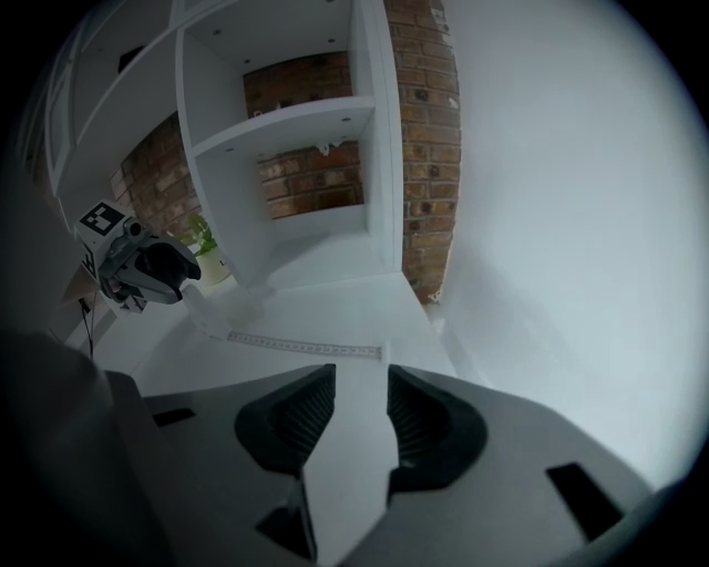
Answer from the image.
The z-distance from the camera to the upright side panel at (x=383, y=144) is 16.9 centimetres.
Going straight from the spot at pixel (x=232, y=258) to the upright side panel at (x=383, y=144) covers 28.2 centimetres.
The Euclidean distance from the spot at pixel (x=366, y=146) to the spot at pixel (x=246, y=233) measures 27.7 centimetres.
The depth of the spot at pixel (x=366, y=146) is 24.7 centimetres.
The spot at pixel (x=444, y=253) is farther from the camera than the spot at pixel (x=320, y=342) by 42.0 centimetres.
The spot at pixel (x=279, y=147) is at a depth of 27.0 centimetres.
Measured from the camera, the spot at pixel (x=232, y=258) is 23.9 centimetres away.
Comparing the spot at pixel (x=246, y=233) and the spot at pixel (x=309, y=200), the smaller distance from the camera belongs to the spot at pixel (x=246, y=233).
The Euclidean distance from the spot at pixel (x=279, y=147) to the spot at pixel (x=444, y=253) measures 62.2 centimetres.
